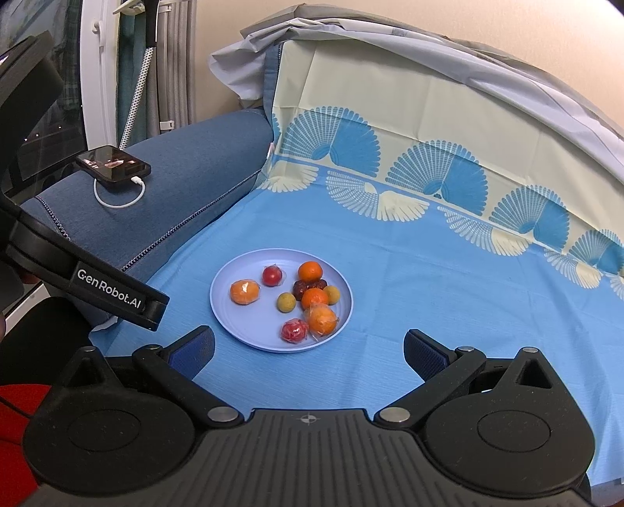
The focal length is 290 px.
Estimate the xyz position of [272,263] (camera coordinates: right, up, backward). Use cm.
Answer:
(-6.1, -0.2, -46.4)

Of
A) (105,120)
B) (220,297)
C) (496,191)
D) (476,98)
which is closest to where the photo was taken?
(220,297)

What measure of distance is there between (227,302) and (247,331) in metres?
0.057

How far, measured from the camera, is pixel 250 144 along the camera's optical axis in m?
0.643

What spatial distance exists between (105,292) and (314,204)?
0.570 metres

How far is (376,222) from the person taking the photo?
24.45 inches

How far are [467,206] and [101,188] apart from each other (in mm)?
784

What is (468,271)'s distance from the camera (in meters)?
0.515

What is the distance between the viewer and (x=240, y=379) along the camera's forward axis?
0.308 metres

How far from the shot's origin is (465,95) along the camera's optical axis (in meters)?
0.558

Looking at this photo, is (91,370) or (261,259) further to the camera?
(261,259)

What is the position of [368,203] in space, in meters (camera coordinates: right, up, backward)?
(0.136, 0.137, -0.675)

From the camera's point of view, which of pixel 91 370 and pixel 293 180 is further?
pixel 293 180

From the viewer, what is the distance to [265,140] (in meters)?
0.702

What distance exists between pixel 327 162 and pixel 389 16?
51.2cm

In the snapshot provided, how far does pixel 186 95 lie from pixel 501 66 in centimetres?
107.4

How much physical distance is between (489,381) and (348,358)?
281 millimetres

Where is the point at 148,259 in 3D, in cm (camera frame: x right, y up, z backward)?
(-24.8, 0.3, -39.6)

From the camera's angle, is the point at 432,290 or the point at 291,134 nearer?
the point at 432,290

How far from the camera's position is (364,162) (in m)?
0.709

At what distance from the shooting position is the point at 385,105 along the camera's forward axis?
0.633 meters

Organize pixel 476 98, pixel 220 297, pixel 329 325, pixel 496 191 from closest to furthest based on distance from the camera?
1. pixel 329 325
2. pixel 220 297
3. pixel 476 98
4. pixel 496 191

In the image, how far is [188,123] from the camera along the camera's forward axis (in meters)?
1.013
